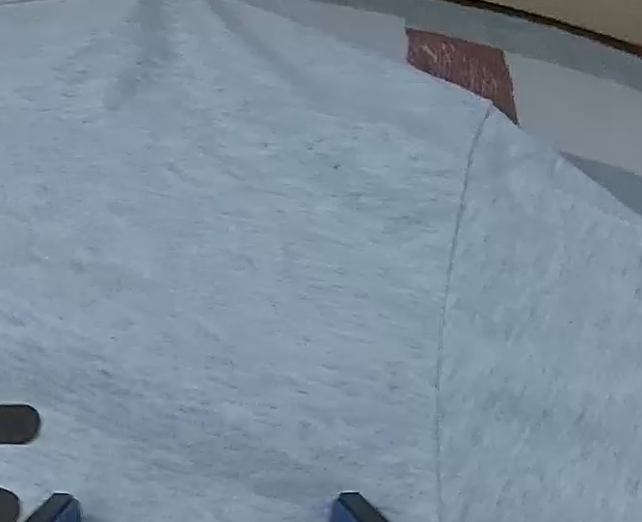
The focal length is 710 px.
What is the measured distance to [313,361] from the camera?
0.17 meters

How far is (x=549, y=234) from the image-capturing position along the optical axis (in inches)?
7.86

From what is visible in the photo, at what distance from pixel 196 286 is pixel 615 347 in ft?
0.36

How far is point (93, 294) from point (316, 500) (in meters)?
0.07

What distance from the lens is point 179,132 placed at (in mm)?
206

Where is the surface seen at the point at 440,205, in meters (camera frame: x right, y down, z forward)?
(0.033, -0.016, 0.202)

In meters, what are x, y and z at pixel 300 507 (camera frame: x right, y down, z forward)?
(-0.004, 0.051, 0.147)

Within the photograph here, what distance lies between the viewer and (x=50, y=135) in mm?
199

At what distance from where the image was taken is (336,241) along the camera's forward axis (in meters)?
0.19

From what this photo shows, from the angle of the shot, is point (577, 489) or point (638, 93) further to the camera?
point (638, 93)

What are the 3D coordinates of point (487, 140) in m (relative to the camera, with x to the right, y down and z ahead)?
(0.052, -0.038, 0.221)

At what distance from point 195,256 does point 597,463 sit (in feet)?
0.36

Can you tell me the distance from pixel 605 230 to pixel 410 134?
64mm

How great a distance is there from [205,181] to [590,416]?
0.383 feet

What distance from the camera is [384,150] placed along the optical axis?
0.697 feet

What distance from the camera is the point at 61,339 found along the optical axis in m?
0.16

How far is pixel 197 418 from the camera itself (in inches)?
6.05

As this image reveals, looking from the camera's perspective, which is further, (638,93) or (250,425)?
(638,93)

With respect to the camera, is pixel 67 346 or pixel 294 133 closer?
pixel 67 346

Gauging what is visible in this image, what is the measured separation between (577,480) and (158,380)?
0.10 m

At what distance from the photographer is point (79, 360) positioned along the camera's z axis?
156mm
